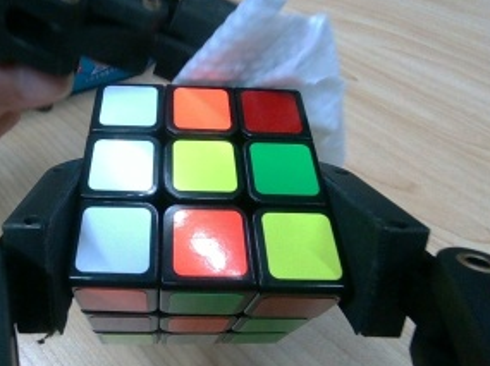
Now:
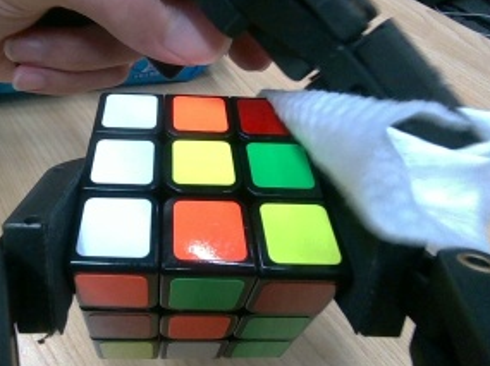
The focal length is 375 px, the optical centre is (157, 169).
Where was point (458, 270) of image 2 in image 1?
on the gripper
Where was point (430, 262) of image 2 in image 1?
on the gripper
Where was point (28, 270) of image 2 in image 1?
on the gripper
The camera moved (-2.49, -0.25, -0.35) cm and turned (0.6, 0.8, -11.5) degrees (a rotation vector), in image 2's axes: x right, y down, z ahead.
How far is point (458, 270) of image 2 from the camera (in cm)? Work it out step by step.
In image 1: it moves with the camera, so can't triangulate
Depth ≈ 6.0 cm
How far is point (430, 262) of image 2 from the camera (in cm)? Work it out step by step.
In image 1: it moves with the camera, so can't triangulate
Depth ≈ 6.7 cm
